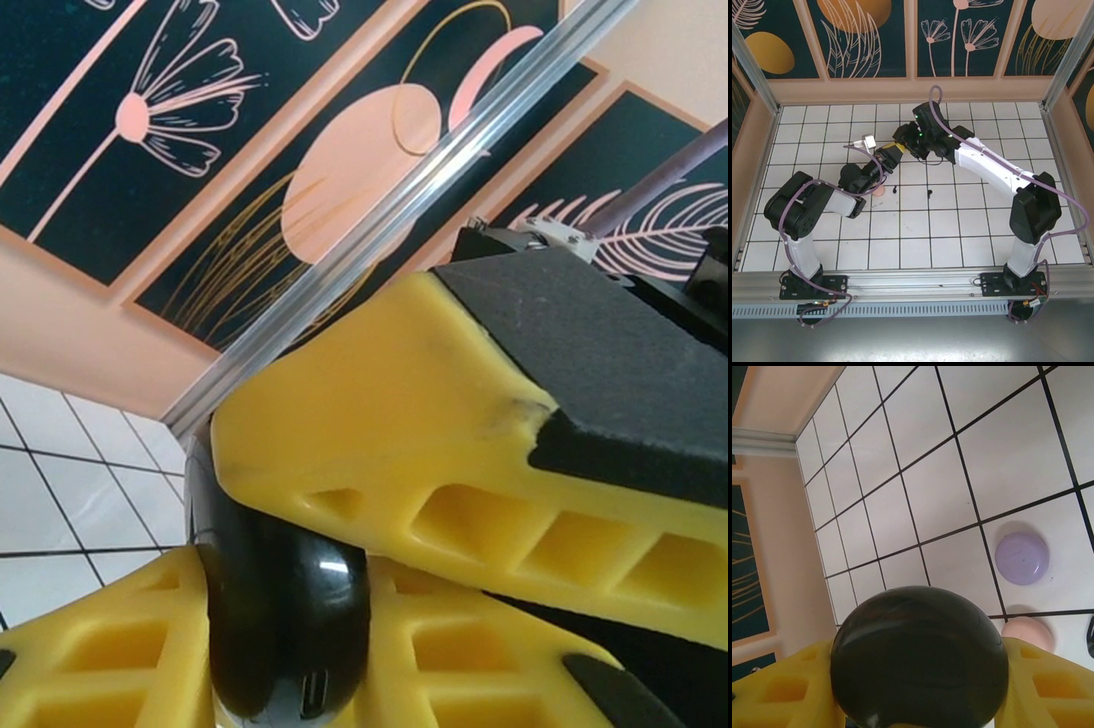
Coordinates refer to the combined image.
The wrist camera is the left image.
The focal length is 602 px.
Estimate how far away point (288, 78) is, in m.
0.556
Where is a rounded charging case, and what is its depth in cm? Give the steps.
Pixel: (286, 622)
Edge pixels: (207, 579), (366, 563)
Apparent size = √((366 − 207)² + (579 − 563)²) = 160 px
Real size ≈ 2.0 cm
Distance = focal length × real size / apparent size = 602 × 2.0 / 160 = 7.5 cm
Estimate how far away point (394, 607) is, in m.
0.073
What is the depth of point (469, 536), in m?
0.070
